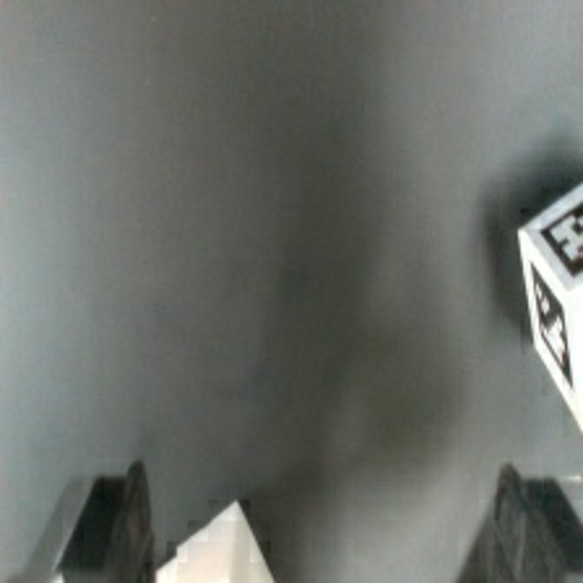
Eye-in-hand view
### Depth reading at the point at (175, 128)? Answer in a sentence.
The camera sees the point at (175, 128) at a depth of 13.5 cm.

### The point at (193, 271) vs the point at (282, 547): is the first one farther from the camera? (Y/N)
N

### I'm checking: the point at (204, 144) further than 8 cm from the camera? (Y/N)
Y

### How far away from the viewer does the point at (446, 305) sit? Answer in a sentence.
The point at (446, 305) appears at a camera distance of 15.4 cm.

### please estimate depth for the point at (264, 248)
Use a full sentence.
The distance between the camera and the point at (264, 248) comes out to 14.6 cm.

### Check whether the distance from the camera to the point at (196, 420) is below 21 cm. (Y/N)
Y

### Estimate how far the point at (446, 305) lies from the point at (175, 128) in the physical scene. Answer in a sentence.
The direct distance between the point at (175, 128) and the point at (446, 305) works out to 10.3 cm.

